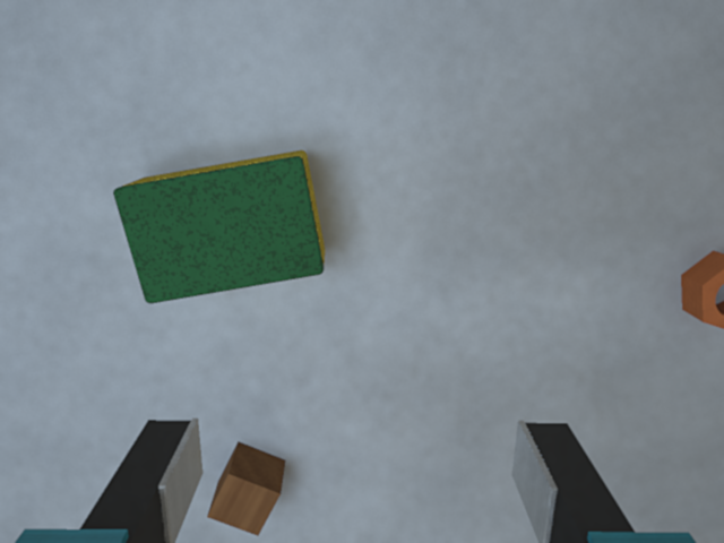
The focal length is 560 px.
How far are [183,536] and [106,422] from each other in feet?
0.308

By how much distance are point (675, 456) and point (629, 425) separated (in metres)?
0.041

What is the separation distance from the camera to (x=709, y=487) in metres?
0.374

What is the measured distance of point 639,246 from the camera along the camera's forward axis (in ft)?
1.060

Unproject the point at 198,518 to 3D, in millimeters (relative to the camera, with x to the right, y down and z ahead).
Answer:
(-105, 159, 364)

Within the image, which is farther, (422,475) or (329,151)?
(422,475)

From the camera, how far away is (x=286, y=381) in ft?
1.110

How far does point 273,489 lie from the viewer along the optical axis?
324 millimetres

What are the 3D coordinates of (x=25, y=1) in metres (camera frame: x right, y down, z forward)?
(-0.163, -0.131, 0.274)

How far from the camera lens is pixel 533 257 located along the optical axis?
0.322 metres

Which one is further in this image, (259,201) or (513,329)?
(513,329)

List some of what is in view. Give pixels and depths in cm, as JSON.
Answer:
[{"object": "cube", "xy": [248, 489], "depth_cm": 32.1}, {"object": "sponge", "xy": [223, 226], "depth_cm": 26.9}]

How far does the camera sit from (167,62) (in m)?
0.284

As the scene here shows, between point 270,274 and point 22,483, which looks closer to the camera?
point 270,274

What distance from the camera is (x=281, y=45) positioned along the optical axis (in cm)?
28.4

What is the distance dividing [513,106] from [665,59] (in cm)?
8.2

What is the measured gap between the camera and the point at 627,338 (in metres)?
0.340

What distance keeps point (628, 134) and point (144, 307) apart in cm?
28.4
